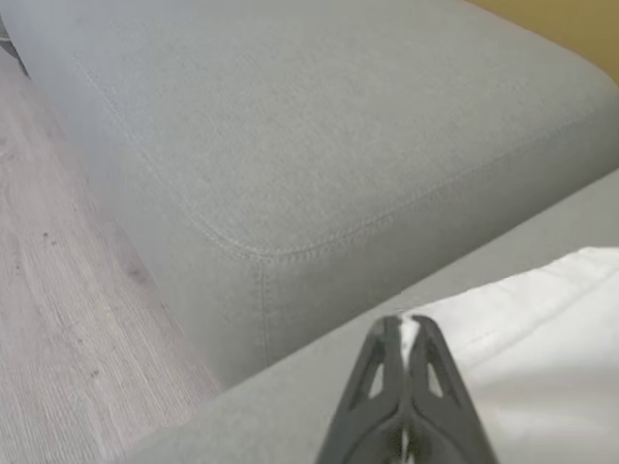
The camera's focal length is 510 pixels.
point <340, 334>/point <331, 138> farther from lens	Point <331, 138>.
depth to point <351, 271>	43.2 centimeters.
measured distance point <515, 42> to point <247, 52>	32.9 centimeters.
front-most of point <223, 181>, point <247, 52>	Point <223, 181>.
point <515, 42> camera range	63.1 centimeters.
